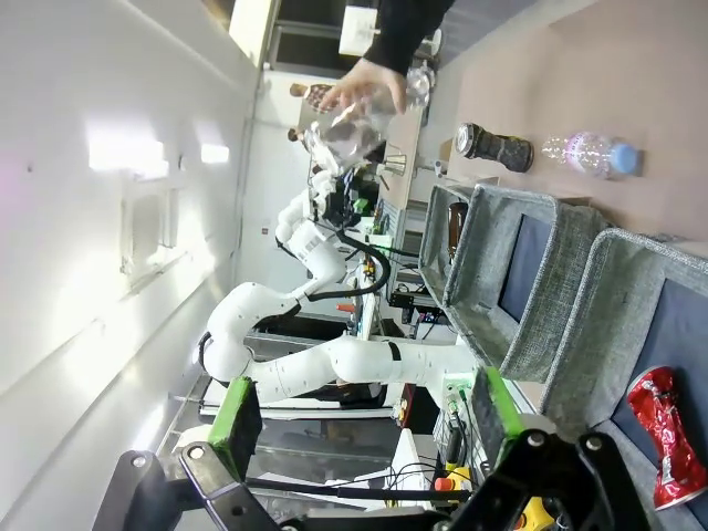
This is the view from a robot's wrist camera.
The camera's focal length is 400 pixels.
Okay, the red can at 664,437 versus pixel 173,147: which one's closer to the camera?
The red can at 664,437
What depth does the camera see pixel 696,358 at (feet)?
0.8 feet
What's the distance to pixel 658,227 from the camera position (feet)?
1.1 feet
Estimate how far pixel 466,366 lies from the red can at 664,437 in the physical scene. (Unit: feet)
2.6 feet
